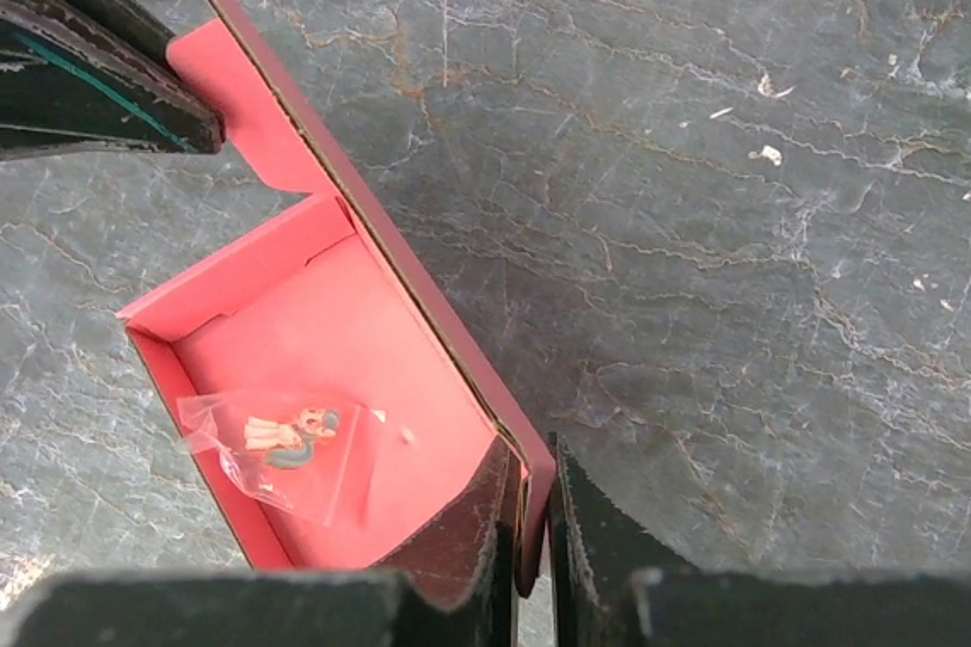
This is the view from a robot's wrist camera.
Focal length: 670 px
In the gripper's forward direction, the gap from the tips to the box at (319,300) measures 3.3 in.
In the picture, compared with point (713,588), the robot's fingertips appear higher.
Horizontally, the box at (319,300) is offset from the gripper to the left.
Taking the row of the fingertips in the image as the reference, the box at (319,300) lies above it.
